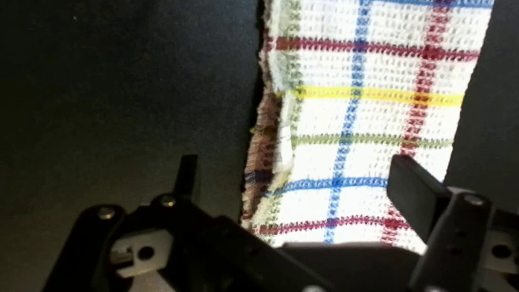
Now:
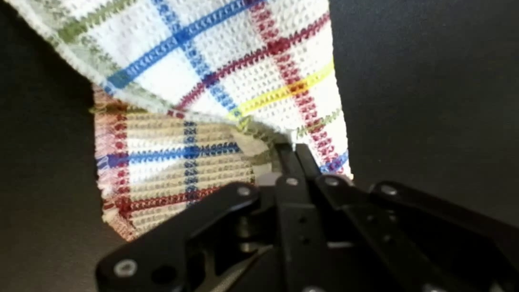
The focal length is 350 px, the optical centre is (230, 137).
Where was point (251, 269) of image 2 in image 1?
on the gripper
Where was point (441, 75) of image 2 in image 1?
out of view
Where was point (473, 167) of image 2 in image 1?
out of view
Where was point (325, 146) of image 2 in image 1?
hidden
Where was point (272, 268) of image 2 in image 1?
on the gripper
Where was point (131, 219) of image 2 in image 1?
hidden
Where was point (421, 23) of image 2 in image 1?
out of view
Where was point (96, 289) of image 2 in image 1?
on the gripper
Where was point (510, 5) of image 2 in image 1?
out of view
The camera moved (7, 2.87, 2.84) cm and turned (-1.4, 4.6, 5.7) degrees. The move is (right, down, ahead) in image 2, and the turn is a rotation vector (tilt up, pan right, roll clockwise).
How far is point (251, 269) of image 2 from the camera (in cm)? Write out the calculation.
In image 1: it moves with the camera, so can't triangulate
Estimated depth ≈ 9.0 cm
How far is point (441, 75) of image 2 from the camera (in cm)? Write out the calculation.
In image 1: out of view, so can't triangulate
Estimated depth ≈ 27.1 cm
